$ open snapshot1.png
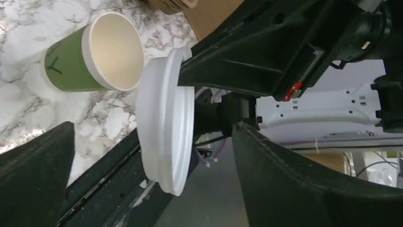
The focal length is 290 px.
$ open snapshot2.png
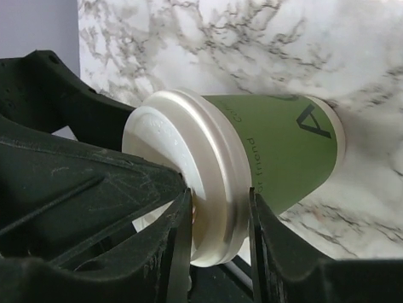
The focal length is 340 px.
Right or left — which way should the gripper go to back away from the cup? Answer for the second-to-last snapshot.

right

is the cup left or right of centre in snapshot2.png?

right

